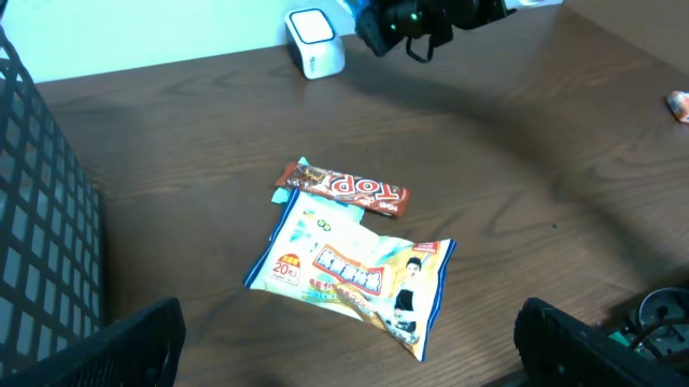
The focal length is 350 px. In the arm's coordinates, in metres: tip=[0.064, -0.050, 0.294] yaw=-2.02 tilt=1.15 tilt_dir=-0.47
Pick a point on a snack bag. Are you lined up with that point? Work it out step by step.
Snack bag: pixel (355, 268)
Spot straight below the gripper: below the picture
Error right in the picture: about 0.027 m
Error up in the picture: about 0.158 m
Picture right, in the arm's axes = (cos(yaw), sin(yaw)) = (cos(-2.02), sin(-2.02)) = (-0.434, -0.901)
Picture up, in the arm's axes = (-sin(yaw), cos(yaw)) = (0.901, -0.434)
Move = error right * picture right + error up * picture up = 0.027 * (-0.434, -0.901) + 0.158 * (0.901, -0.434) = (0.131, -0.093) m
New position = tip + move = (0.064, -0.050) + (0.131, -0.093) = (0.195, -0.143) m
Length of the move = sqrt(0.131^2 + (-0.093)^2) = 0.161 m
Lined up (within 0.02 m)? 0.161 >= 0.02, so no
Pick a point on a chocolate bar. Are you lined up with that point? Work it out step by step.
Chocolate bar: pixel (345, 188)
Spot straight below the gripper: below the picture
Error right in the picture: about 0.013 m
Error up in the picture: about 0.279 m
Picture right, in the arm's axes = (cos(yaw), sin(yaw)) = (cos(-2.02), sin(-2.02)) = (-0.434, -0.901)
Picture up, in the arm's axes = (-sin(yaw), cos(yaw)) = (0.901, -0.434)
Move = error right * picture right + error up * picture up = 0.013 * (-0.434, -0.901) + 0.279 * (0.901, -0.434) = (0.246, -0.133) m
New position = tip + move = (0.064, -0.050) + (0.246, -0.133) = (0.310, -0.183) m
Length of the move = sqrt(0.246^2 + (-0.133)^2) = 0.280 m
Lined up (within 0.02 m)? 0.280 >= 0.02, so no
